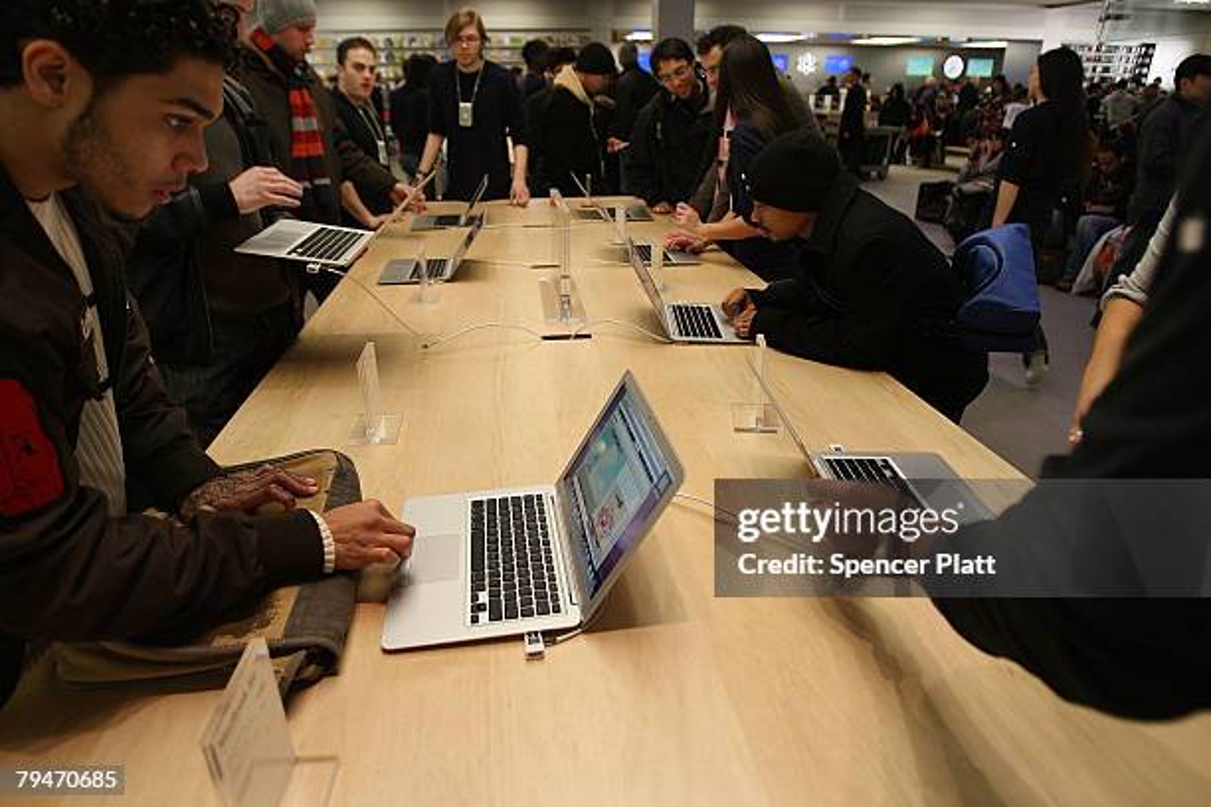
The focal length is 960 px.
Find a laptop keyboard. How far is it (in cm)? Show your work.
Pixel: (511, 560)
Endpoints: (509, 497), (513, 620)
Size in pixels = √((513 − 509)² + (620 − 497)²) = 123 px
Real size ≈ 15.2 cm
Distance = focal length × real size / size in pixels = 960 × 15.2 / 123 = 118.6 cm
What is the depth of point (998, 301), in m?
1.799
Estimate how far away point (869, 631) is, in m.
1.111
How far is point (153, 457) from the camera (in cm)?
128.3
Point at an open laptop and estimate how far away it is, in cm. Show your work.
Pixel: (537, 538)
Endpoints: (382, 645), (671, 448)
Size in pixels = √((671 − 382)² + (645 − 448)²) = 350 px
Real size ≈ 42.4 cm
Distance = focal length × real size / size in pixels = 960 × 42.4 / 350 = 116.3 cm
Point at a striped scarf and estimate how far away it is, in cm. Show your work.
Pixel: (301, 131)
Endpoints: (260, 28), (323, 216)
Size in pixels = √((323 − 260)² + (216 − 28)²) = 198 px
Real size ≈ 48.6 cm
Distance = focal length × real size / size in pixels = 960 × 48.6 / 198 = 235.6 cm
